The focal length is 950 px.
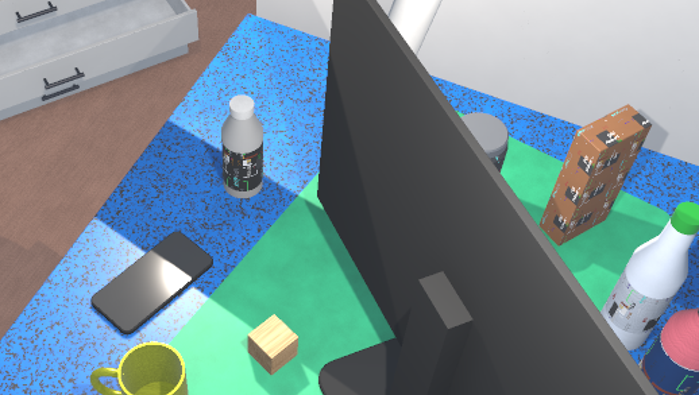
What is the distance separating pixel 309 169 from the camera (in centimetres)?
129.2

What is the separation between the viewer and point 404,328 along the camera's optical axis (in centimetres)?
100.6

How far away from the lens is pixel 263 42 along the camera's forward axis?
1441mm

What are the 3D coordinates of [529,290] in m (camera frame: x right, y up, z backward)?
(0.136, -0.071, -0.726)

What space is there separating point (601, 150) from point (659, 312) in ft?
0.634

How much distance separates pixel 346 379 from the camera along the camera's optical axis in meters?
1.086

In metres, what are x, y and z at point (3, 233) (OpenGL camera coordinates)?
(-0.867, -0.091, -2.318)

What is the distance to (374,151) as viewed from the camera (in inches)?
36.80

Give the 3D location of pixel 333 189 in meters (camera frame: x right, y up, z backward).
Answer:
(-0.018, 0.009, -1.085)

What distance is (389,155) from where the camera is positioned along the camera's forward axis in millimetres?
903

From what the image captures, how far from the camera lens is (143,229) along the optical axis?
120.7 cm

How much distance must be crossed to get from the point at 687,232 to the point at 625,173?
0.211 m

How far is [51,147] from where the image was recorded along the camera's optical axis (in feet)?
8.214

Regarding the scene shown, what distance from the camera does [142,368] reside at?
40.75 inches
